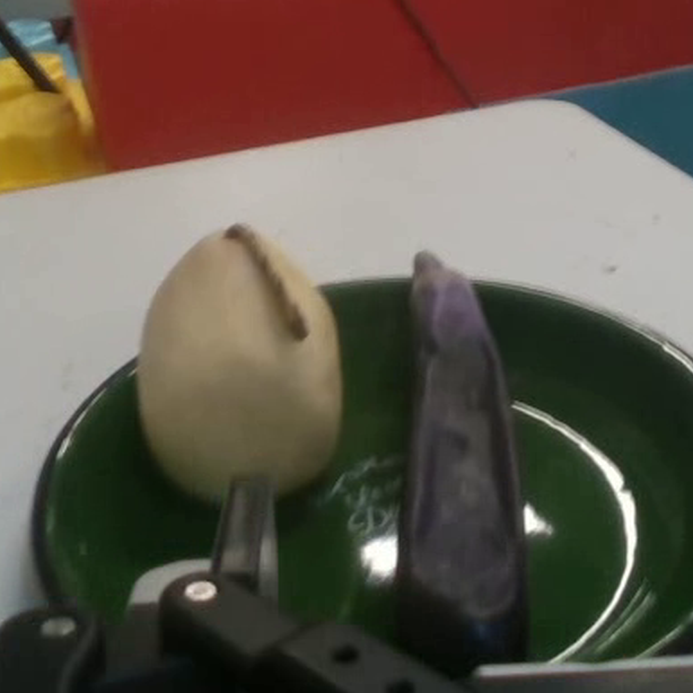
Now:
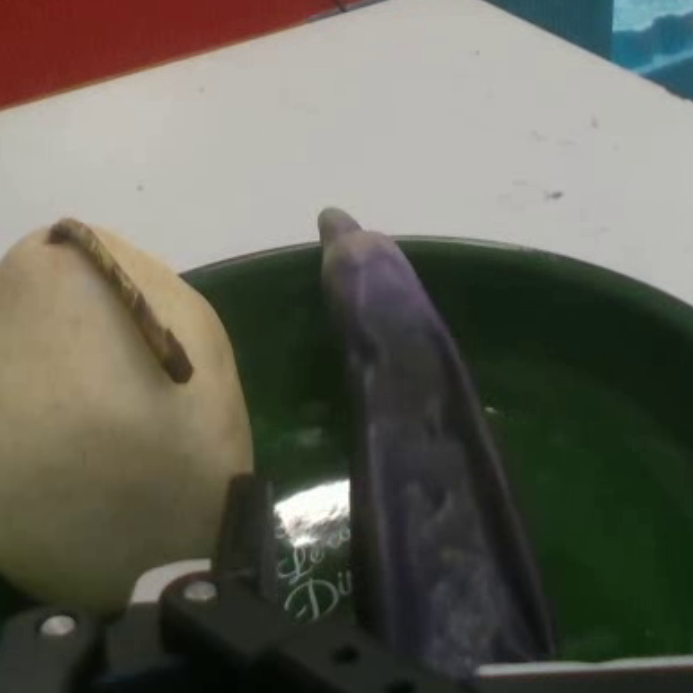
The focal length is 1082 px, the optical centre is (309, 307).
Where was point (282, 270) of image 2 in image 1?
[382, 294]
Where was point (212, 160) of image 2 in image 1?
[342, 215]
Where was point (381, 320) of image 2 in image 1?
[447, 330]
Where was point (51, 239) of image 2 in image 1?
[226, 236]
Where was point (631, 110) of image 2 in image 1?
[690, 212]
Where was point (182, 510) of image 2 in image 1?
[288, 430]
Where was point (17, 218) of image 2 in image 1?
[185, 242]
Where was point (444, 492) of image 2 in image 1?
[469, 449]
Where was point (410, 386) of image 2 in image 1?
[459, 375]
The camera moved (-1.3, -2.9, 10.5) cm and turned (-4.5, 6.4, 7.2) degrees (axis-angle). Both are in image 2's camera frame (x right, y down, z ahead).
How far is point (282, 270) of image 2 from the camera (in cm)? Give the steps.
In image 1: (382, 294)
Lens distortion: small
With the camera's turn undone = (382, 294) rotated by (4.5, -6.4, -7.2) degrees = (254, 207)
Shift in y = 207 - 270 = -63 px
Pixels from centre = 207 - 307 = -100 px
Depth = (focal length · move down - pixels from centre · move ahead) / shift = (1082 · (-2.9) - (-100) · 10.5) / (-63) = (-3137.8 - (-1050)) / (-63) = -2087.8 / (-63) = 33.1 cm
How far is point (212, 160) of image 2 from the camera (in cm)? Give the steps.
In image 1: (342, 215)
Lens distortion: small
With the camera's turn undone = (342, 215) rotated by (4.5, -6.4, -7.2) degrees = (204, 132)
Shift in y = 132 - 160 = -28 px
Pixels from centre = 132 - 307 = -175 px
Depth = (focal length · move down - pixels from centre · move ahead) / shift = (1082 · (-2.9) - (-175) · 10.5) / (-28) = (-3137.8 - (-1837.5)) / (-28) = -1300.3 / (-28) = 46.4 cm
